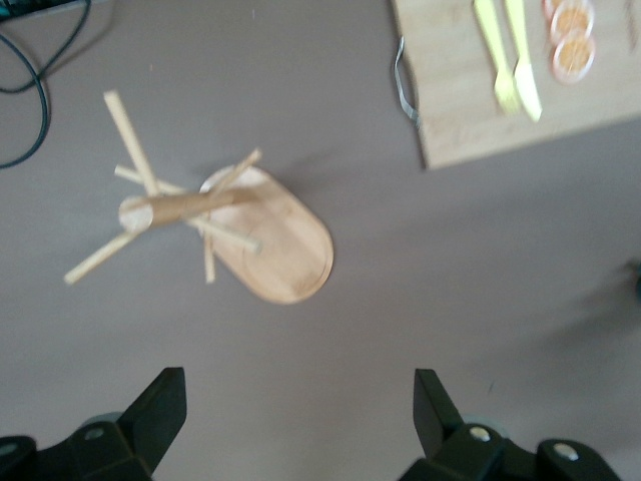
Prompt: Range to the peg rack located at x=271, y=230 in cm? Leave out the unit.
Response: 55.0

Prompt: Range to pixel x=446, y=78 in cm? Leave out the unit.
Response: 52.0

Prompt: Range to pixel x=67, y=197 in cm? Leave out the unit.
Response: 54.3

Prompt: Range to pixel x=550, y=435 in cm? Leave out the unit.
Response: 62.8

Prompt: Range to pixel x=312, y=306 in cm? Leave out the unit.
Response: 57.9

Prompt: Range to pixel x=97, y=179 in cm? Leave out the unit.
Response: 54.1

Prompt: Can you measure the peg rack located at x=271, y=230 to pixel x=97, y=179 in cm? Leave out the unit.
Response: 25.5

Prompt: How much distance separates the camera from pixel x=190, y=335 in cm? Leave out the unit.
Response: 58.0

